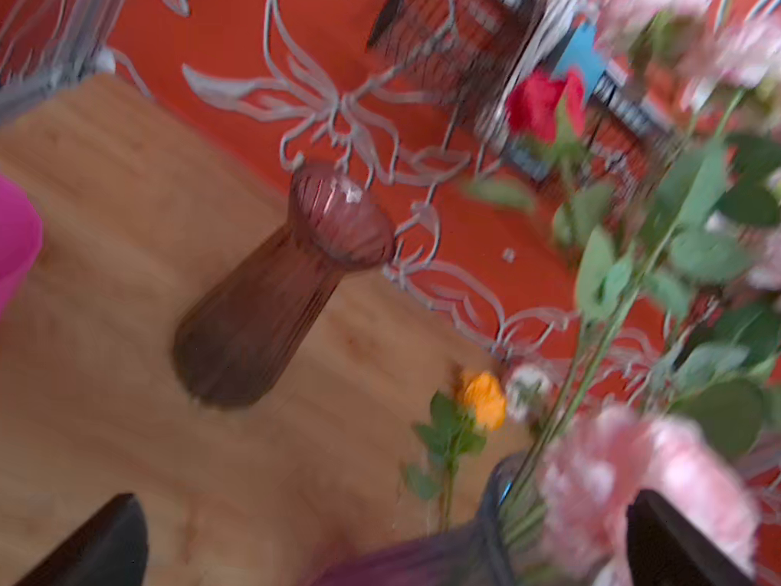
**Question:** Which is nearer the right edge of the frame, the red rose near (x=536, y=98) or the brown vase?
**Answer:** the red rose

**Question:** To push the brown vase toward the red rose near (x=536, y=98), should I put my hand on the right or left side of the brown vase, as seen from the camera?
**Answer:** left

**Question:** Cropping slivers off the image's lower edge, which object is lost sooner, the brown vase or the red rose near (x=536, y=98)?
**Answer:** the brown vase

